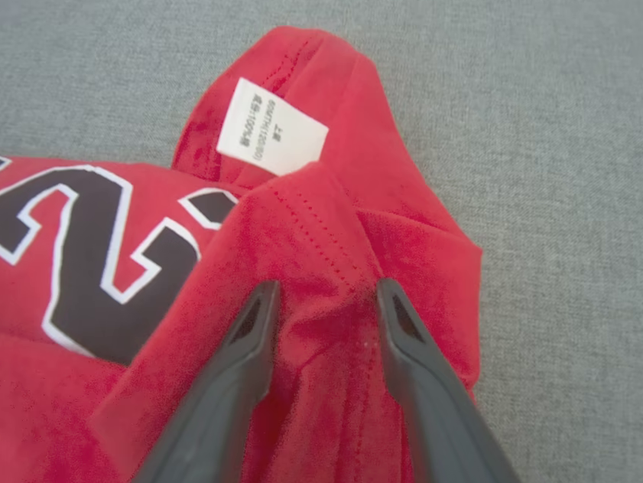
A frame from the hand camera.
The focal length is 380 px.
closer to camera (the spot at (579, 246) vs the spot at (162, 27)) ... spot at (579, 246)
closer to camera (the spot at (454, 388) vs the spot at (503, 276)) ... spot at (454, 388)
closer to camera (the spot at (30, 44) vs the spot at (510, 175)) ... spot at (510, 175)
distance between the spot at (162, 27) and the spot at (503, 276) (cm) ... 19.2
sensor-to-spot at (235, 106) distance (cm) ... 11.6
